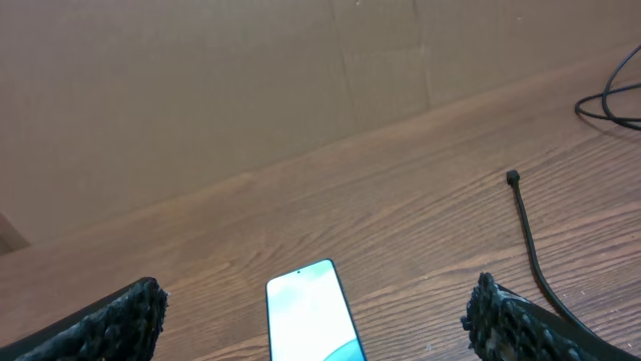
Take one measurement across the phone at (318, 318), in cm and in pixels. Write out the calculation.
Physical span ≈ 7.3 cm
Edges: (270, 335), (347, 309)
Span in pixels = √((347 - 270)² + (335 - 309)²) = 81 px
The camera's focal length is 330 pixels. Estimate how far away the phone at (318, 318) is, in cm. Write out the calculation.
Depth = focal length × physical span / span in pixels = 330 × 7.3 / 81 = 29.7 cm
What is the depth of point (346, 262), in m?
0.348
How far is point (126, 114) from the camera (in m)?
0.552
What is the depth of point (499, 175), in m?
0.400
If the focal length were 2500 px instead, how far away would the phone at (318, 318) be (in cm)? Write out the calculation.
Depth = focal length × physical span / span in pixels = 2500 × 7.3 / 81 = 225.3 cm
